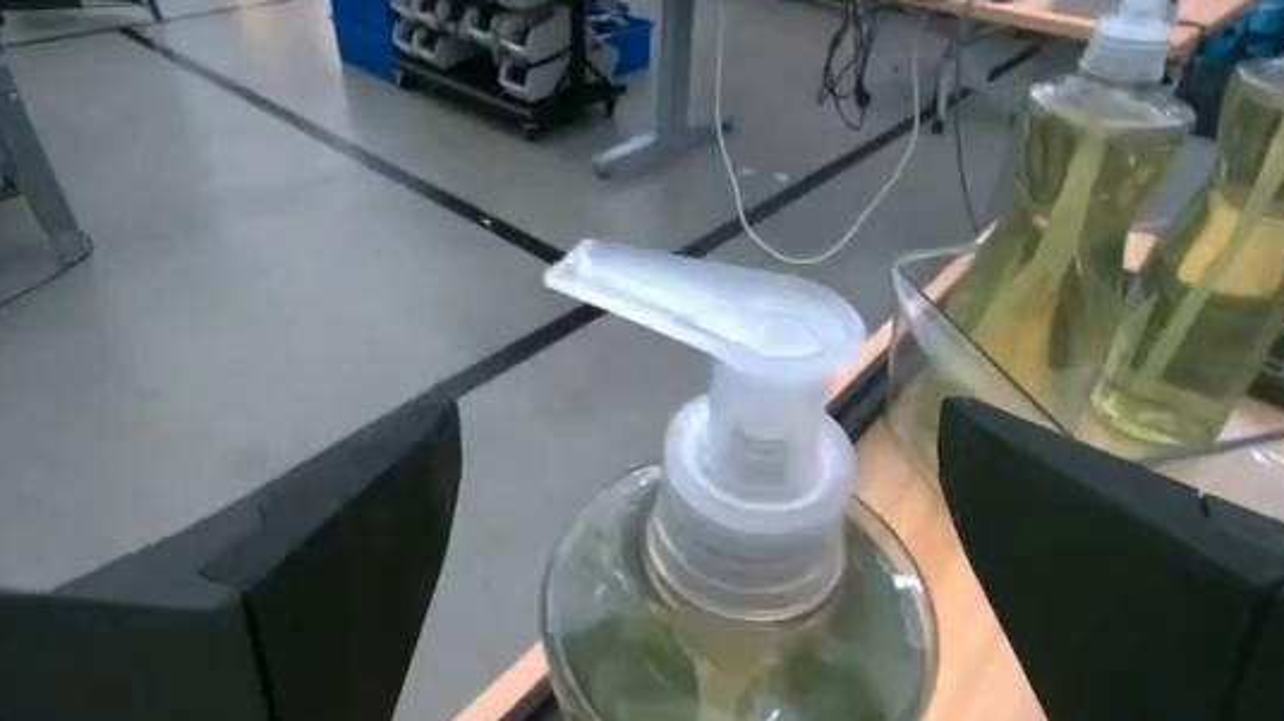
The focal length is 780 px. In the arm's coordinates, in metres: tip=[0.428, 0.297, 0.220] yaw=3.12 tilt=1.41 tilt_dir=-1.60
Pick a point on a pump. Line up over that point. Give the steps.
Pump: pixel (700, 322)
Going straight down, the gripper lands at: (708, 439)
Error right in the image ≈ -0.002 m
Error up in the image ≈ -0.003 m
Image right, in the arm's axes = (cos(yaw), sin(yaw)) = (cos(3.12), sin(3.12)) = (-1.000, 0.022)
Image up, in the arm's axes = (-sin(yaw), cos(yaw)) = (-0.022, -1.000)
Move = error right · image right + error up · image up = -0.002 · (-1.000, 0.022) + (-0.003) · (-0.022, -1.000) = (0.002, 0.003) m
Goal = tip + move = (0.428, 0.297) + (0.002, 0.003) = (0.430, 0.300) m
Distance to move = √(0.002² + 0.003²) = 0.004 m
Lined up already (within 0.02 m)? 0.004 < 0.02, so yes
